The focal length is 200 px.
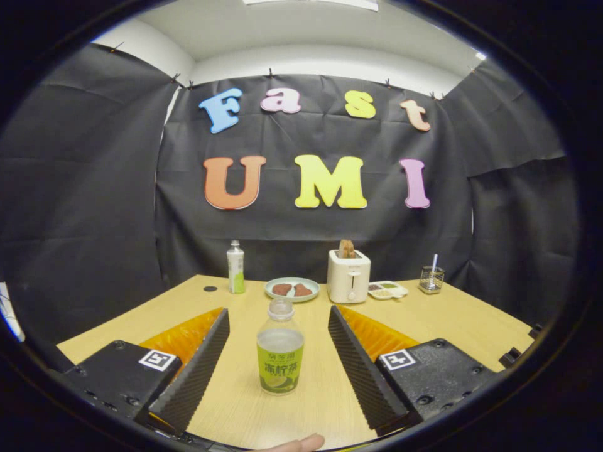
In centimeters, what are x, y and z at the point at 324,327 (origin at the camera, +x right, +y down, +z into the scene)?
(6.2, 28.1, 43.2)

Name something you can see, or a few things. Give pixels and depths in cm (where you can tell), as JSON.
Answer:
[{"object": "table", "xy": [458, 321]}, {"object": "bottle", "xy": [279, 348], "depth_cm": 19.2}, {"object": "small tray", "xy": [387, 289], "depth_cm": 64.8}, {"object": "toaster", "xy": [349, 276], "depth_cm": 57.7}]

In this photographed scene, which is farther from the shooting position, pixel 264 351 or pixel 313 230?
pixel 313 230

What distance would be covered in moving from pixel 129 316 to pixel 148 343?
18.53 inches

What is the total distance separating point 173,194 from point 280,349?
91.7cm

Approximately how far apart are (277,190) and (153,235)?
659 millimetres

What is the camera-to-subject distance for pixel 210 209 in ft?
2.806

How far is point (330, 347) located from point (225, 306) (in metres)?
0.332

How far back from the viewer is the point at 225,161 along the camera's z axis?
872mm

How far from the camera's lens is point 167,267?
832mm

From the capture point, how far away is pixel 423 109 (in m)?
0.905

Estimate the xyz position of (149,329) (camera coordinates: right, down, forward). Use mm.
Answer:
(-336, 272, 297)

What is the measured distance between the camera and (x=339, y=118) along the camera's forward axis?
2.971 feet

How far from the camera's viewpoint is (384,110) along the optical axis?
3.016 feet

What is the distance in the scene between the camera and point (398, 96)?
3.030 feet

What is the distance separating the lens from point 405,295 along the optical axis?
61.3 cm

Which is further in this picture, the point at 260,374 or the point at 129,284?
the point at 129,284

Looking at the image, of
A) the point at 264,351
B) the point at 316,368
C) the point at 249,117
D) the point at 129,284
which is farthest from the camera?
the point at 249,117
